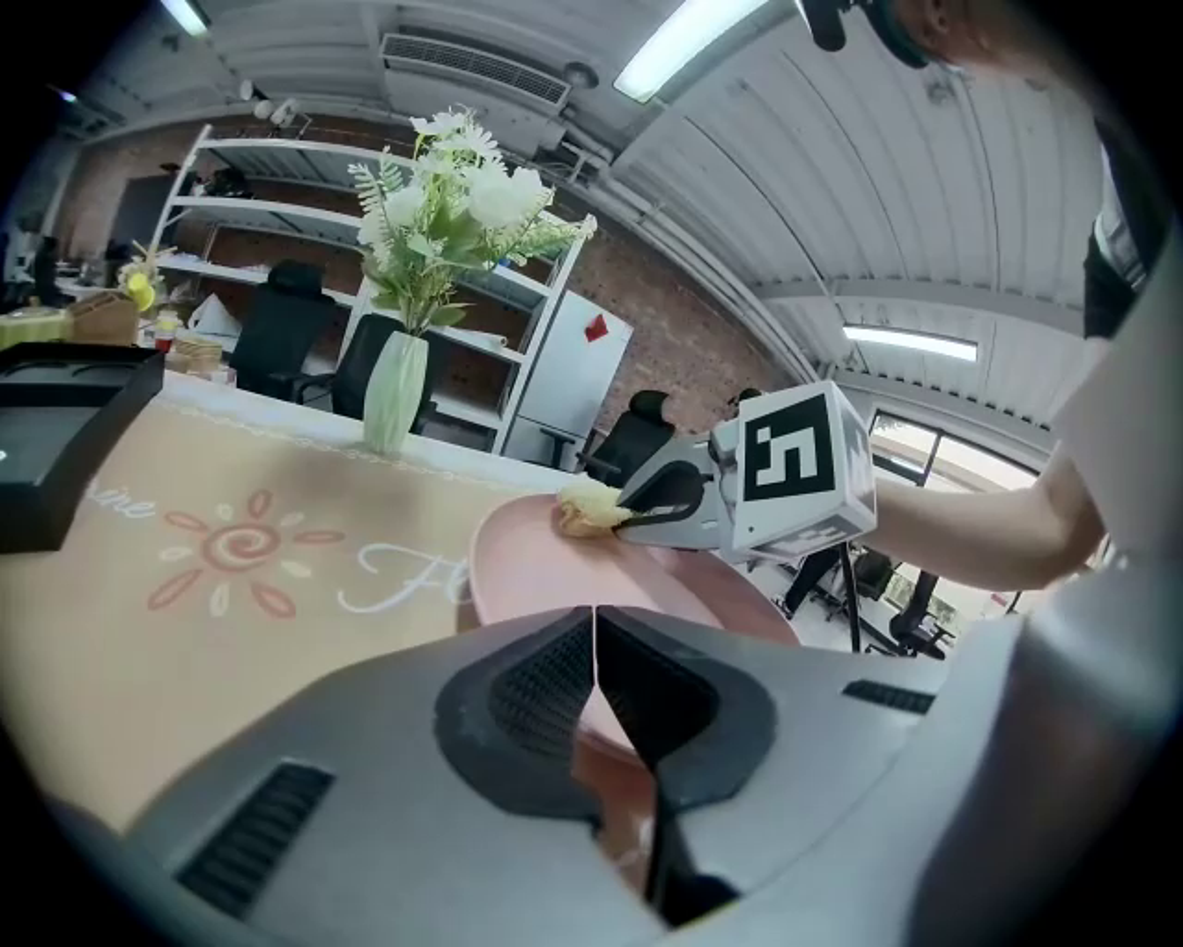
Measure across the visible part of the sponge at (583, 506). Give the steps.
Physical size ≈ 5.9 cm
Endpoints: (559, 506), (623, 506)
Apparent size = 623 - 559 = 64 px
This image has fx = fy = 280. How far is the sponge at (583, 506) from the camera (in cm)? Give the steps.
Distance from the camera = focal length * physical size / apparent size = 280 * 5.9 / 64 = 25.8 cm
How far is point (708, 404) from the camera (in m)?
3.05
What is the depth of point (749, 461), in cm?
14.8
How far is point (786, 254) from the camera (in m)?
1.82
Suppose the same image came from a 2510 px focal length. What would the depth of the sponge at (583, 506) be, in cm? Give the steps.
Distance from the camera = focal length * physical size / apparent size = 2510 * 5.9 / 64 = 231.4 cm
